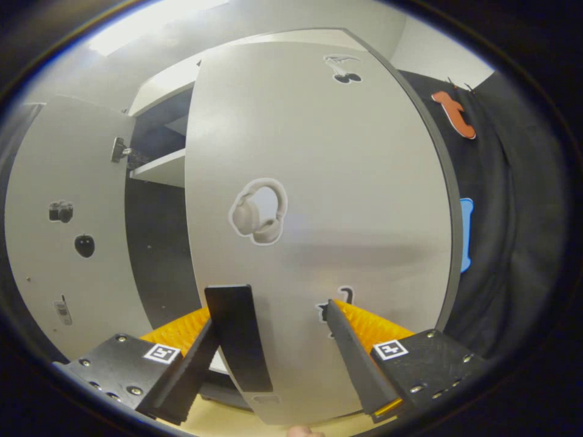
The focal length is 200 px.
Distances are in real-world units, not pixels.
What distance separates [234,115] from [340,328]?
225 millimetres

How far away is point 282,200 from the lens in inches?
6.03

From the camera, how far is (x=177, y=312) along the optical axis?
34.5 cm

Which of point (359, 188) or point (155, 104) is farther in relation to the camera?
point (155, 104)

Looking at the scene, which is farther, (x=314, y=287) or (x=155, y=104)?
(x=155, y=104)

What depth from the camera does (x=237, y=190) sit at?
0.15m

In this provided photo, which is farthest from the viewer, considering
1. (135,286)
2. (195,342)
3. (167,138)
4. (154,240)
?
(167,138)

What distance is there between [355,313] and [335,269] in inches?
1.71

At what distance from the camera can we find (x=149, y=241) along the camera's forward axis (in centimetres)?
31.2

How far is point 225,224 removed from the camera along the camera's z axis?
15.3 centimetres

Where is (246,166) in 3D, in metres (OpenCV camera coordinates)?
(-0.038, -0.050, 0.156)

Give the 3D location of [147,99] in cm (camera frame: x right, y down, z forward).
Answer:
(-28.4, -28.3, 24.4)

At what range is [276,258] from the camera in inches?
5.86

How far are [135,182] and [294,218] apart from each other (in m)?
0.34

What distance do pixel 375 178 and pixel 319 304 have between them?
0.417 feet

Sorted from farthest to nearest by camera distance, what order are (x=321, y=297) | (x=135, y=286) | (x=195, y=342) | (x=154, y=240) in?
(x=154, y=240)
(x=135, y=286)
(x=321, y=297)
(x=195, y=342)

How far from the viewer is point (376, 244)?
147 millimetres

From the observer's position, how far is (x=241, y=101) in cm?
16.3

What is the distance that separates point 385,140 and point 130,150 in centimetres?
40.5

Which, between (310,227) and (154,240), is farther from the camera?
(154,240)

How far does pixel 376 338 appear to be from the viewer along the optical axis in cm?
8.2

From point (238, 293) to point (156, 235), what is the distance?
33.1cm

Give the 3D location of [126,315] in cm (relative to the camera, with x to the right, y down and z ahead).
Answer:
(-27.4, 18.7, 19.8)
